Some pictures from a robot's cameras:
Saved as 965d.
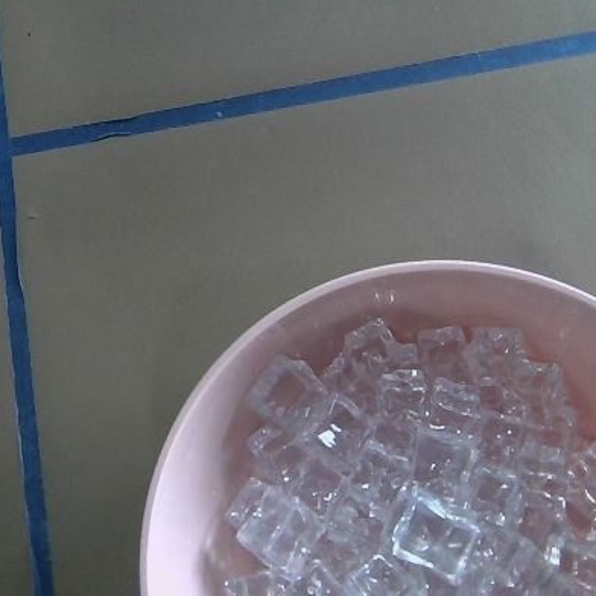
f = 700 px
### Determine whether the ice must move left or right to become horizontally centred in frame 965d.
left

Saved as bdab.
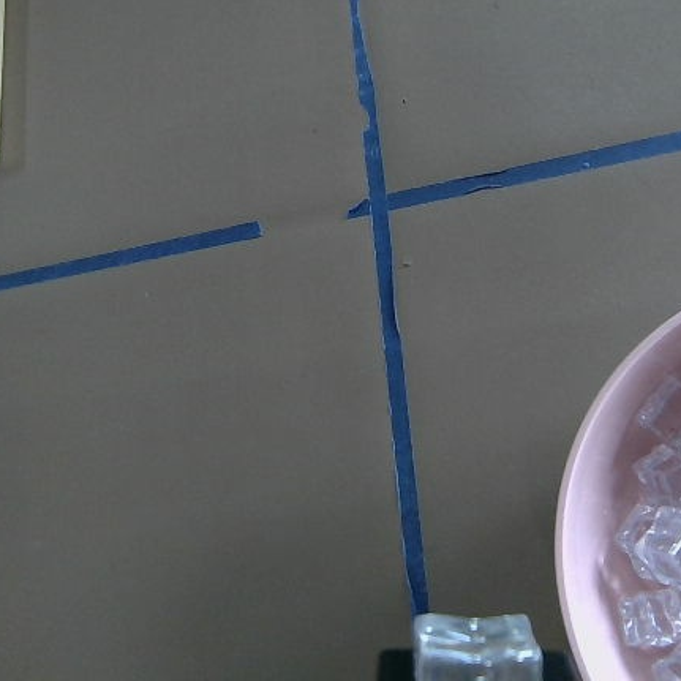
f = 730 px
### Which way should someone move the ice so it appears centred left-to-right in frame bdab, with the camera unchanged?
left

